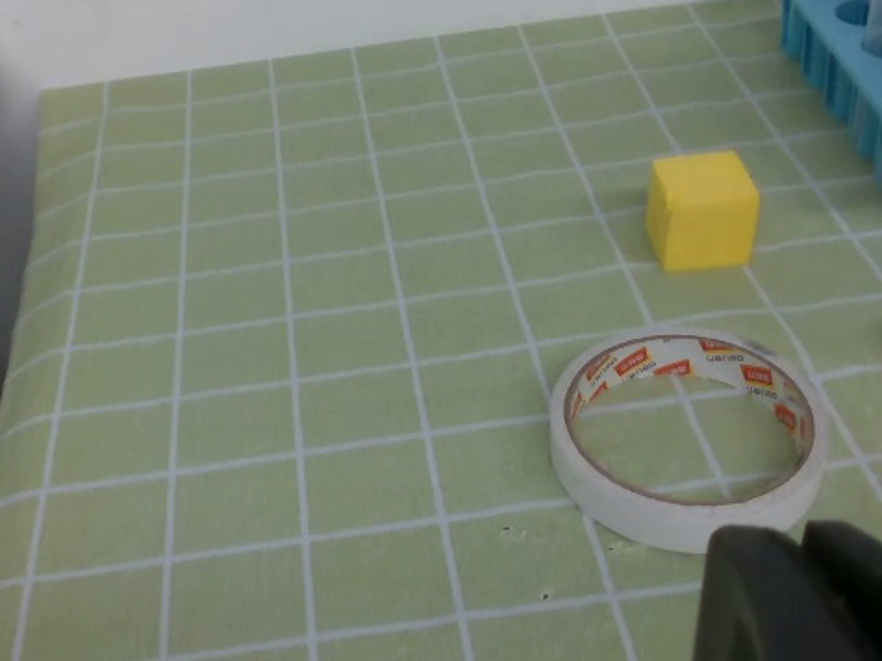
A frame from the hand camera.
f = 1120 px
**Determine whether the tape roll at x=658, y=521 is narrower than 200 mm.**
yes

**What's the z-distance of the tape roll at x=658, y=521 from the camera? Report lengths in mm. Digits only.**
399

